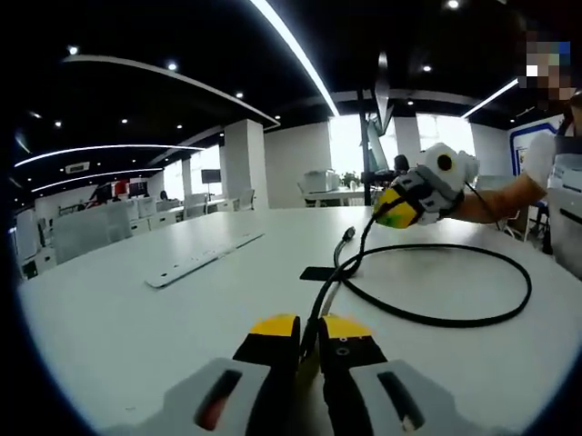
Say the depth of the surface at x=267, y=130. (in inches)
209.2 inches

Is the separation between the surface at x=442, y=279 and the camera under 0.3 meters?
Yes

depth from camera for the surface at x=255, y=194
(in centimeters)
432.6 centimeters

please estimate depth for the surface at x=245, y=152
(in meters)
4.016 meters

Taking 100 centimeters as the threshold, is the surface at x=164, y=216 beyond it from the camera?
Yes

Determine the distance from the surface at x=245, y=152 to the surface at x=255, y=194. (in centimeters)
103.0 centimeters

